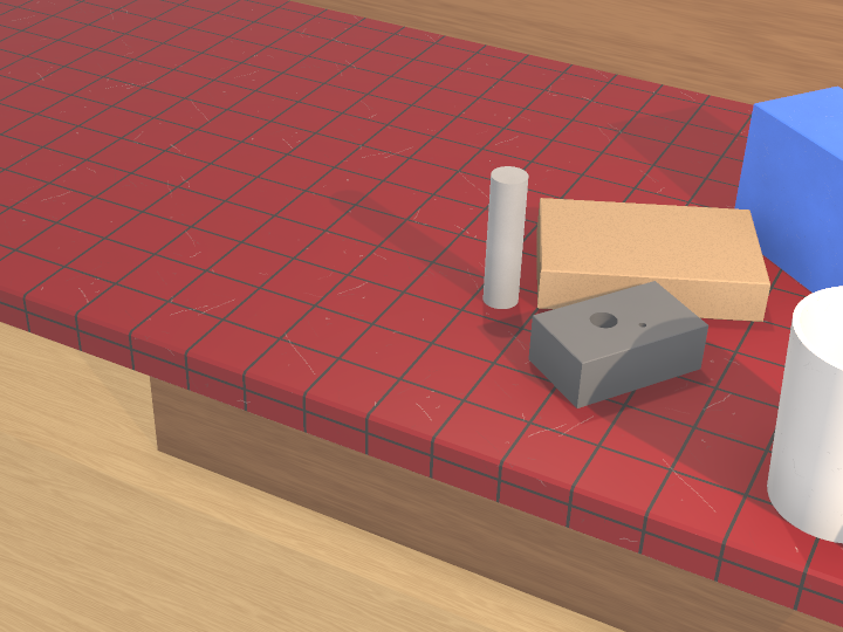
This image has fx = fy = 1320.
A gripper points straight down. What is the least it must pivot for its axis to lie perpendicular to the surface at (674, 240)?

0°

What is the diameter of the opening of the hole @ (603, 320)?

1.6 cm

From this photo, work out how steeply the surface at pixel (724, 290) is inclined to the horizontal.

90°

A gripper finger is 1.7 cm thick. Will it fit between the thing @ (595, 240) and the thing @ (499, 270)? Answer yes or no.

no

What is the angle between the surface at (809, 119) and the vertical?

90°

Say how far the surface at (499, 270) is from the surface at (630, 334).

10.0 cm

